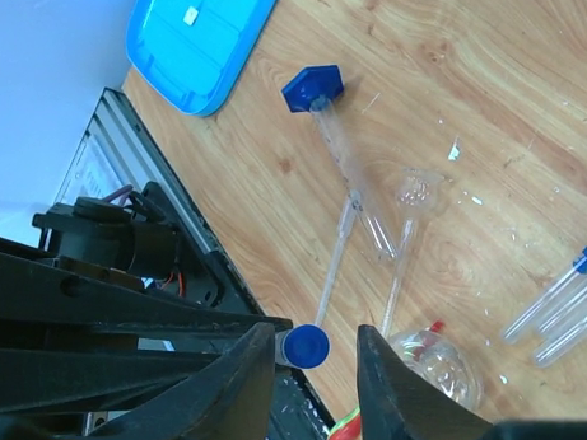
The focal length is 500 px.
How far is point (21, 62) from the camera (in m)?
0.63
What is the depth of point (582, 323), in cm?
30.5
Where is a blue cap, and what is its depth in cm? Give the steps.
Position in the image: (304, 346)
Edges: (284, 358), (326, 337)
Size in the image = sqrt((326 - 284)^2 + (358 - 337)^2) = 47 px
Real size: about 1.4 cm
Distance = focal length * real size / size in the image = 500 * 1.4 / 47 = 14.9 cm
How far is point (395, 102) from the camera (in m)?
0.40
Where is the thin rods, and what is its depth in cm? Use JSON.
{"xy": [330, 280], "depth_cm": 43.1}
